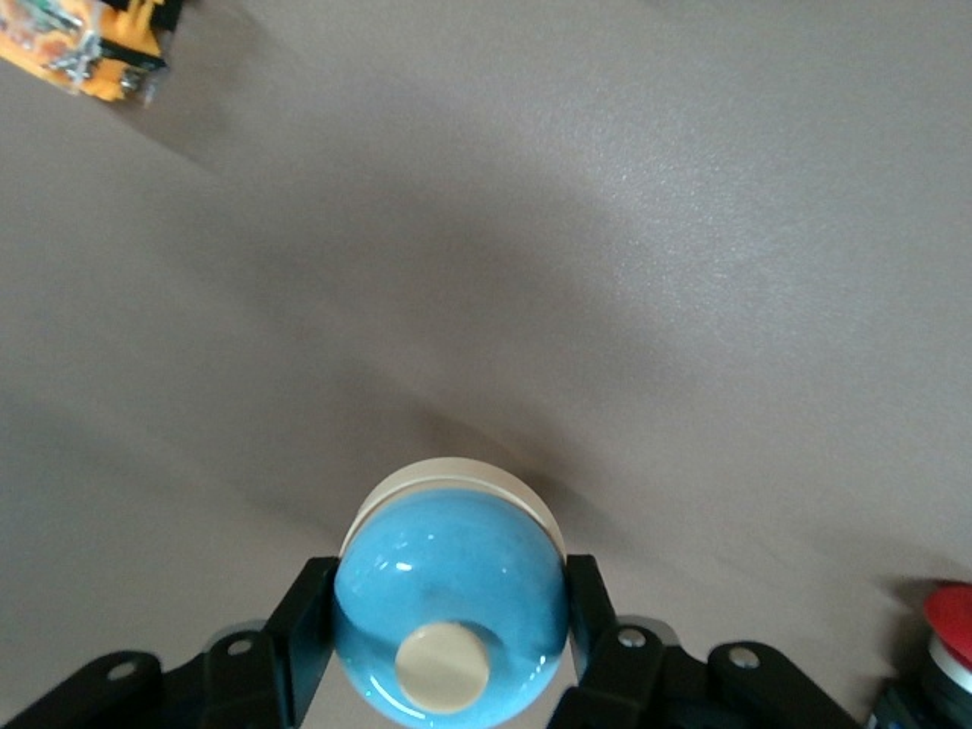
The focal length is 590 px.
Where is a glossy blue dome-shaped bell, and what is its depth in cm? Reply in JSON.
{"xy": [451, 564], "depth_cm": 12.9}
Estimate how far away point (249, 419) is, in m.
0.189
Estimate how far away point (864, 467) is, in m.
0.176
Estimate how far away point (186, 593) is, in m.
0.207
